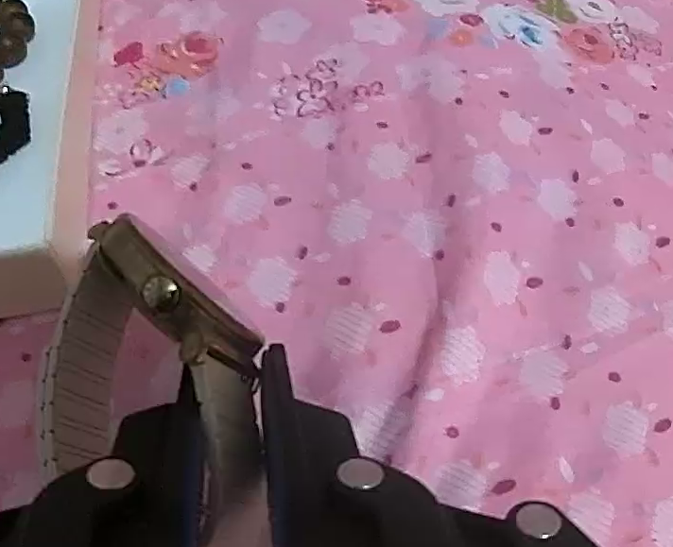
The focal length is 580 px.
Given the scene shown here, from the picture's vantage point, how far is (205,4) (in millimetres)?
270

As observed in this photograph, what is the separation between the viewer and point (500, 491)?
143 millimetres

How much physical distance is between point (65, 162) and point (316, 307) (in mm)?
97

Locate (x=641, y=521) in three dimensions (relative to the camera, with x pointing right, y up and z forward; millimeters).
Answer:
(86, -69, 135)

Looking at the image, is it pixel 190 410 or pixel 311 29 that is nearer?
pixel 190 410

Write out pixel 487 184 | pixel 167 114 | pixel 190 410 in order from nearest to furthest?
1. pixel 190 410
2. pixel 487 184
3. pixel 167 114

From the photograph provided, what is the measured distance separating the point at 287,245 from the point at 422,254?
4.4cm

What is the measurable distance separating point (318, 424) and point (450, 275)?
0.093m

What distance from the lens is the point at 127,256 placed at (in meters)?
0.112

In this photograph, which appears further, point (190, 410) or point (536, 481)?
point (536, 481)

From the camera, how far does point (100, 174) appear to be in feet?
0.693

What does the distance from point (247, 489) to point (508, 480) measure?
0.247ft

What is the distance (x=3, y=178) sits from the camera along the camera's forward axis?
209 mm

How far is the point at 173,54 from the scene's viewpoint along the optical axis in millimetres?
250

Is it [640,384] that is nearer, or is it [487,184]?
[640,384]

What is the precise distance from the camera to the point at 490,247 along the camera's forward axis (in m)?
0.182

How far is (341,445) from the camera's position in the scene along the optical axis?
93 mm

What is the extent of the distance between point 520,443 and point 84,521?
118mm

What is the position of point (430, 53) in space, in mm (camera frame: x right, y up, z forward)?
(42, 92, 234)

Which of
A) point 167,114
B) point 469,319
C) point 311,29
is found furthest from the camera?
point 311,29

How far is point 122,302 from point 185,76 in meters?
0.148

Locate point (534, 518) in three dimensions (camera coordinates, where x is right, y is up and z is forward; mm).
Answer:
(29, -35, 75)

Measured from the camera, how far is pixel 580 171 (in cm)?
20.0
